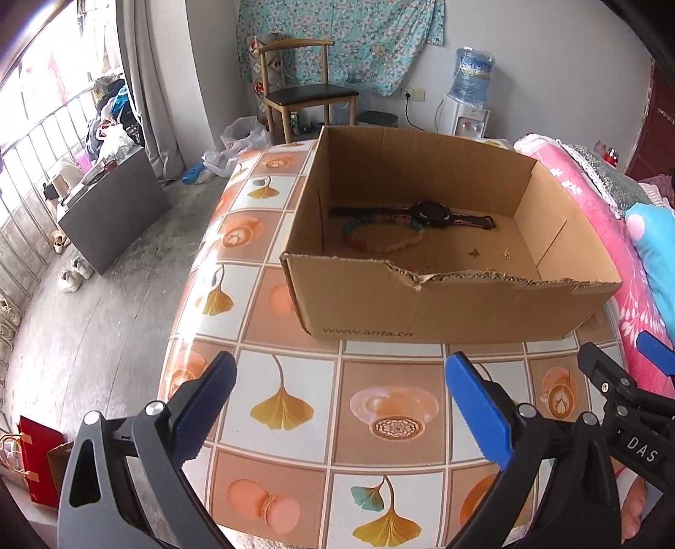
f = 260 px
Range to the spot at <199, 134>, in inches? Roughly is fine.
46
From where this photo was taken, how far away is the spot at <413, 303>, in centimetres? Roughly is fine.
17
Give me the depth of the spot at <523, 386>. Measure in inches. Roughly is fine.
7
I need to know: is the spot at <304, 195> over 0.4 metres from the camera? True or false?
false
